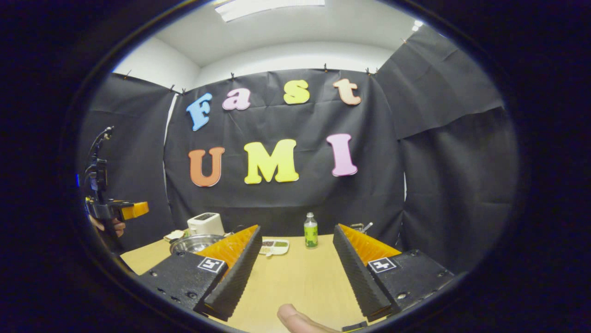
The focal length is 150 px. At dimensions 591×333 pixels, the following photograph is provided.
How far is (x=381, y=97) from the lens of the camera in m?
0.906

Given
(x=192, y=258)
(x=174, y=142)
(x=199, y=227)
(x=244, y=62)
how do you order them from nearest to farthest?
1. (x=192, y=258)
2. (x=199, y=227)
3. (x=174, y=142)
4. (x=244, y=62)

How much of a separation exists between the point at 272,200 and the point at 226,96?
98.5 centimetres

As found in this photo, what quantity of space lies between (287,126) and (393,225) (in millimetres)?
1119

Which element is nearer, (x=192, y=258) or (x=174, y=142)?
(x=192, y=258)

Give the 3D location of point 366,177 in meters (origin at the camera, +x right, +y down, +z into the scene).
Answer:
(0.467, 0.059, 0.915)

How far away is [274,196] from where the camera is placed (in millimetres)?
950

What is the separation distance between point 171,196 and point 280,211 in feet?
3.016

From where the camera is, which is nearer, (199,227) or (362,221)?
(199,227)

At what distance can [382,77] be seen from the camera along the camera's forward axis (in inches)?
33.12

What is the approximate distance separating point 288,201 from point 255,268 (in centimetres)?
53.9

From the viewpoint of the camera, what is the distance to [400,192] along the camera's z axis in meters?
0.855

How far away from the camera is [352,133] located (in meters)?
0.928

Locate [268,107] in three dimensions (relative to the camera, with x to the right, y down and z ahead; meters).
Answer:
(-0.207, -0.523, 0.991)

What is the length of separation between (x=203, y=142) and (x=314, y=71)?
43.75 inches

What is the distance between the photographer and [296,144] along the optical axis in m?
0.972

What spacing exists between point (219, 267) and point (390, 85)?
1.299 metres

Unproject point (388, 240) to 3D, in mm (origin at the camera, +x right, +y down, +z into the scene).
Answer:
(697, 609, 851)

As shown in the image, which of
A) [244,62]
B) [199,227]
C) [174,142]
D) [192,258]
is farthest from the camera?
[244,62]

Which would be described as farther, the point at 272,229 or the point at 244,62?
the point at 244,62

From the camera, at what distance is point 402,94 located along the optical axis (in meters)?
0.676

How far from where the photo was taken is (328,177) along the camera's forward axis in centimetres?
93.2

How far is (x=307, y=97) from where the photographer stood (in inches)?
38.76
